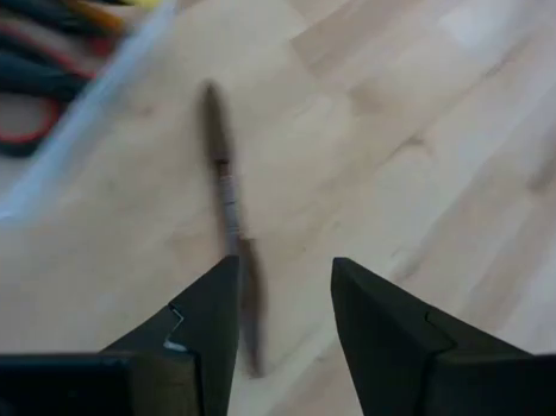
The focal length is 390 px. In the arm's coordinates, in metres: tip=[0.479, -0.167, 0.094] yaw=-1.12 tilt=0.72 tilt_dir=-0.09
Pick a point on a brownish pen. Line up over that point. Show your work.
Brownish pen: at (250, 327)
Spot straight below the gripper: (208, 285)
Gap right in the image ≈ 0.019 m
Gap up in the image ≈ -0.018 m
Image right, in the arm's axes = (cos(yaw), sin(yaw)) = (cos(-1.12), sin(-1.12)) = (0.436, -0.900)
Image up, in the arm's axes = (-sin(yaw), cos(yaw)) = (0.900, 0.436)
Move = gap right · image right + gap up · image up = 0.019 · (0.436, -0.900) + (-0.018) · (0.900, 0.436) = (-0.008, -0.025) m
New position = tip + move = (0.479, -0.167) + (-0.008, -0.025) = (0.471, -0.192) m
Length of the move = √((-0.008)² + (-0.025)²) = 0.026 m
Lined up to begin with (within 0.02 m)? 0.026 ≥ 0.02, so no
